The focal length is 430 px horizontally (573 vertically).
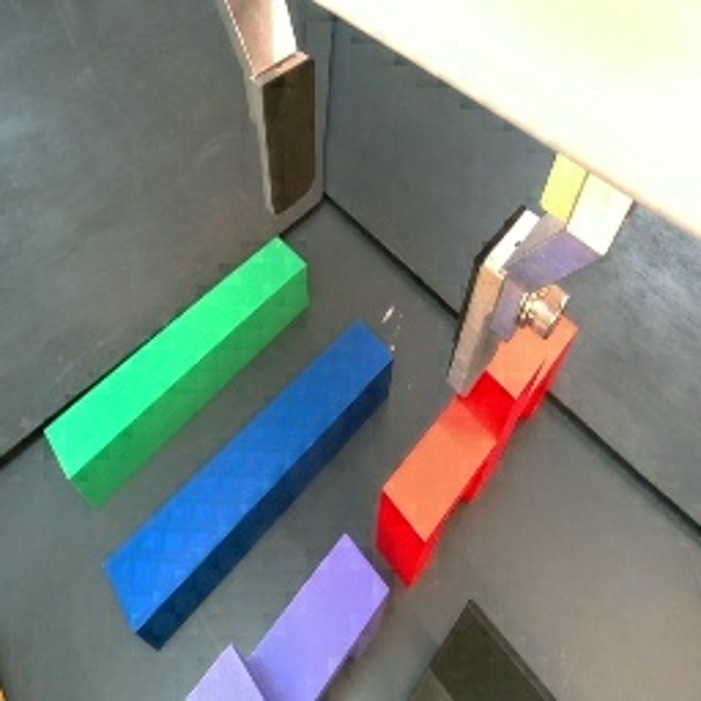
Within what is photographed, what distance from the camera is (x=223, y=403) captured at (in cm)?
32.9

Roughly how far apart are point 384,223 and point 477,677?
286 millimetres

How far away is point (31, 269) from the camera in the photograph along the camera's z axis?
0.995 ft

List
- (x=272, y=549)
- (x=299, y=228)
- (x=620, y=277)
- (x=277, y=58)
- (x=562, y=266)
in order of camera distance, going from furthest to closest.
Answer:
(x=299, y=228) → (x=620, y=277) → (x=272, y=549) → (x=277, y=58) → (x=562, y=266)

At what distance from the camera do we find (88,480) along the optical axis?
273 millimetres

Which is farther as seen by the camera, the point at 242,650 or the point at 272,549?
the point at 272,549

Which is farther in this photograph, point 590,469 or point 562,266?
point 590,469

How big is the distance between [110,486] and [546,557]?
293 mm

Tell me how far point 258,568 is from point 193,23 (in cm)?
33.4

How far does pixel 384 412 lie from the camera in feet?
1.07

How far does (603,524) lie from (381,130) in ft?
0.99

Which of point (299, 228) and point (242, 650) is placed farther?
point (299, 228)

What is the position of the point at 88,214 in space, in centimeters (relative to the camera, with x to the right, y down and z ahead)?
(-19.2, -7.9, 32.2)

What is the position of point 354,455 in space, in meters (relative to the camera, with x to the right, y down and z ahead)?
(0.009, 0.055, 0.309)

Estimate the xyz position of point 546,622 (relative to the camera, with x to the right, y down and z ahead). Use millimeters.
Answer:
(124, 123, 258)

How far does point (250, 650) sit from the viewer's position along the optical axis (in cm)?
25.0

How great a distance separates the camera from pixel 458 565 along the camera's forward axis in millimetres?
274

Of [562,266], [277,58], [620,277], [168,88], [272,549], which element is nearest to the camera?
[562,266]

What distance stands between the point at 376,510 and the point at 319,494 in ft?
0.13

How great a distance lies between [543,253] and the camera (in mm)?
103

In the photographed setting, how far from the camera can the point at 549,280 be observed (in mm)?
106

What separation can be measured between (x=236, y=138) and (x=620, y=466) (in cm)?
36.8

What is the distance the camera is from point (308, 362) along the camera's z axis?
1.140ft
